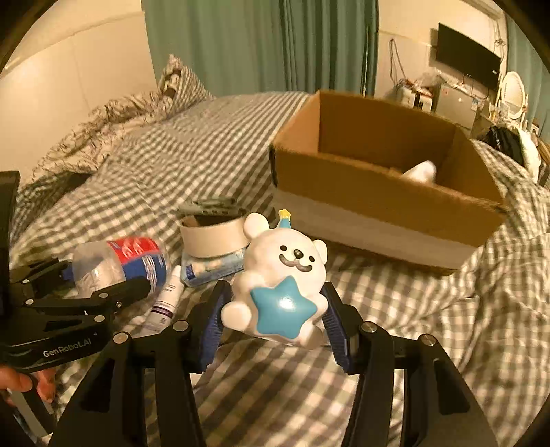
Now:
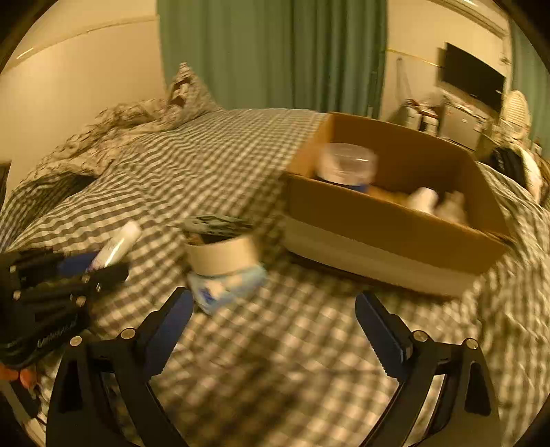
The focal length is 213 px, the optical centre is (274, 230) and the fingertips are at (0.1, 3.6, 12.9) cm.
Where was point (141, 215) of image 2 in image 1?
[137, 204]
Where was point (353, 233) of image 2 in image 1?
[342, 204]
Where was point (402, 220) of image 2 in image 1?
[390, 189]
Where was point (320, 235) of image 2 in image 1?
[308, 207]
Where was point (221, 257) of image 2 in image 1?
[215, 239]
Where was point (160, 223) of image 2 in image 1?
[155, 210]
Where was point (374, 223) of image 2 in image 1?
[361, 192]
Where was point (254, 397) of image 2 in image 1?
[248, 372]
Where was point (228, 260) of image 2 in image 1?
[222, 241]
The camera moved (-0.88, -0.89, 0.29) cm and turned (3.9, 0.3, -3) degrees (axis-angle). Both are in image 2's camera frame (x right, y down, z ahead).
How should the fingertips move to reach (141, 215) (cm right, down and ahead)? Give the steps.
Same point in image 1: (137, 204)
Lens distortion: too large to triangulate
Depth ≈ 24.9 cm
Right of the camera ≈ -18.1 cm
Down from the camera ≈ -2.1 cm
From the fingertips = (right, down, depth) − fingertips = (-18.1, -2.1, 24.9) − (0.1, 3.6, 12.9) = (-18.2, -5.7, 12.0) cm
Is that point where the fingertips would close? no
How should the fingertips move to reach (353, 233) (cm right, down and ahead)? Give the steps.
Same point in image 1: (342, 204)
Lens distortion: too large to triangulate
Depth ≈ 15.7 cm
Right of the camera ≈ 6.1 cm
Down from the camera ≈ 0.3 cm
From the fingertips = (right, down, depth) − fingertips = (6.1, 0.3, 15.7) − (0.1, 3.6, 12.9) = (6.0, -3.3, 2.8) cm
Is that point where the fingertips would close? no
